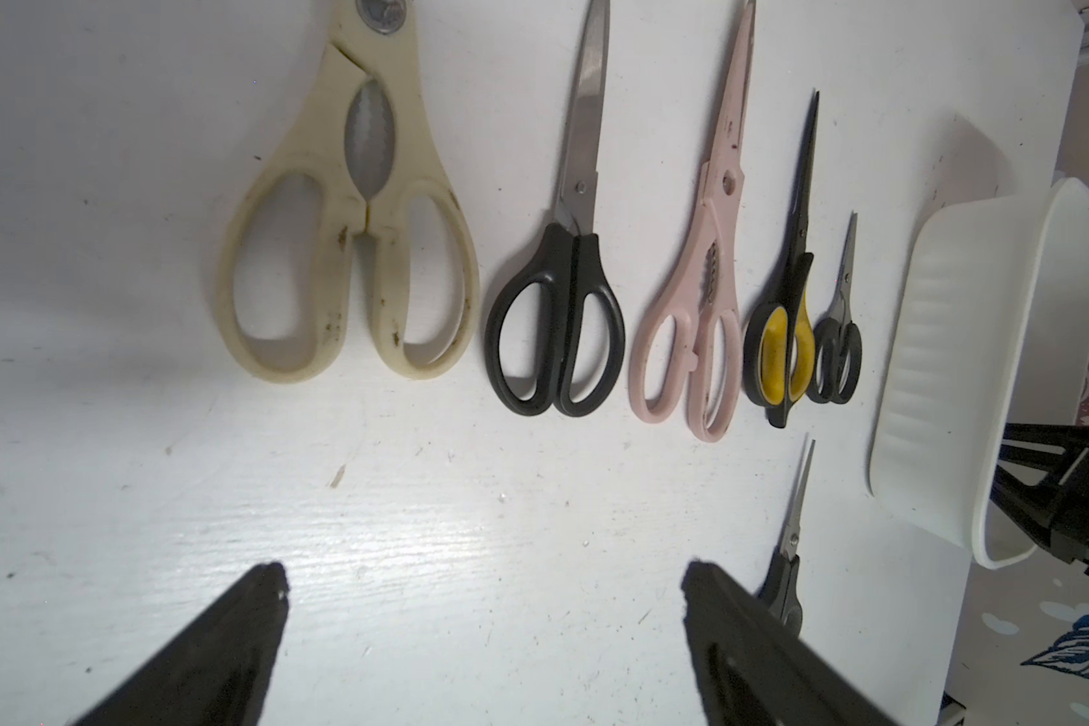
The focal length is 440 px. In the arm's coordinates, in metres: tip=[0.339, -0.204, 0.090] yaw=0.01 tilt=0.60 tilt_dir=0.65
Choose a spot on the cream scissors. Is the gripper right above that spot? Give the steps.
Cream scissors: at (370, 50)
Where the gripper would land: (388, 455)
Error right in the picture ≈ -0.004 m
Error up in the picture ≈ 0.126 m
Picture right, in the arm's axes = (cos(yaw), sin(yaw)) = (cos(0.01), sin(0.01)) = (1.000, 0.010)
Picture up, in the arm's axes = (-sin(yaw), cos(yaw)) = (-0.010, 1.000)
Move = error right × picture right + error up × picture up = -0.004 × (1.000, 0.010) + 0.126 × (-0.010, 1.000) = (-0.005, 0.126) m
New position = tip + move = (0.339, -0.204) + (-0.005, 0.126) = (0.334, -0.078) m
Length of the move = √((-0.005)² + 0.126²) = 0.126 m
Lined up (within 0.02 m)? 0.126 ≥ 0.02, so no
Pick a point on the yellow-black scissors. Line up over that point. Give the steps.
Yellow-black scissors: at (777, 369)
Where the gripper would land: (388, 455)
Error right in the picture ≈ 0.221 m
Error up in the picture ≈ 0.011 m
Picture right, in the arm's axes = (cos(yaw), sin(yaw)) = (cos(0.01), sin(0.01)) = (1.000, 0.010)
Picture up, in the arm's axes = (-sin(yaw), cos(yaw)) = (-0.010, 1.000)
Move = error right × picture right + error up × picture up = 0.221 × (1.000, 0.010) + 0.011 × (-0.010, 1.000) = (0.221, 0.013) m
New position = tip + move = (0.339, -0.204) + (0.221, 0.013) = (0.560, -0.191) m
Length of the move = √(0.221² + 0.013²) = 0.221 m
Lined up already (within 0.02 m)? 0.221 ≥ 0.02, so no
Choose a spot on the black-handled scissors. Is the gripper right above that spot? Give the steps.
Black-handled scissors: at (838, 339)
Where the gripper would land: (388, 455)
Error right in the picture ≈ 0.295 m
Error up in the picture ≈ 0.021 m
Picture right, in the arm's axes = (cos(yaw), sin(yaw)) = (cos(0.01), sin(0.01)) = (1.000, 0.010)
Picture up, in the arm's axes = (-sin(yaw), cos(yaw)) = (-0.010, 1.000)
Move = error right × picture right + error up × picture up = 0.295 × (1.000, 0.010) + 0.021 × (-0.010, 1.000) = (0.295, 0.024) m
New position = tip + move = (0.339, -0.204) + (0.295, 0.024) = (0.634, -0.180) m
Length of the move = √(0.295² + 0.024²) = 0.296 m
Lined up (within 0.02 m)? 0.296 ≥ 0.02, so no
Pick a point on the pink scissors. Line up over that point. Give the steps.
Pink scissors: at (699, 304)
Where the gripper would land: (388, 455)
Error right in the picture ≈ 0.163 m
Error up in the picture ≈ 0.047 m
Picture right, in the arm's axes = (cos(yaw), sin(yaw)) = (cos(0.01), sin(0.01)) = (1.000, 0.010)
Picture up, in the arm's axes = (-sin(yaw), cos(yaw)) = (-0.010, 1.000)
Move = error right × picture right + error up × picture up = 0.163 × (1.000, 0.010) + 0.047 × (-0.010, 1.000) = (0.163, 0.049) m
New position = tip + move = (0.339, -0.204) + (0.163, 0.049) = (0.502, -0.155) m
Length of the move = √(0.163² + 0.049²) = 0.170 m
Lined up already (within 0.02 m)? 0.170 ≥ 0.02, so no
